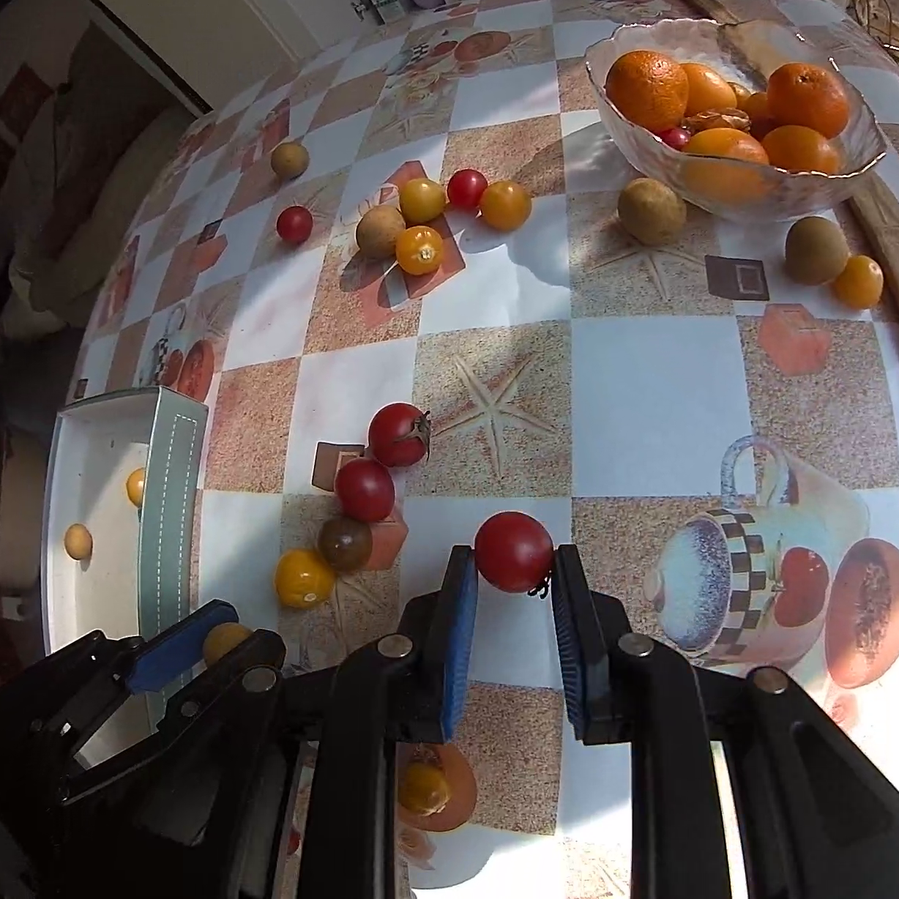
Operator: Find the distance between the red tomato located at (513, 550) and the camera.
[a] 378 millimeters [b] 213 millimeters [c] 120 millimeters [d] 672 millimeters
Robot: c
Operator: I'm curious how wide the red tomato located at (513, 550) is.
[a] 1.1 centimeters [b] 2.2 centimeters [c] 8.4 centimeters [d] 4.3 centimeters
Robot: b
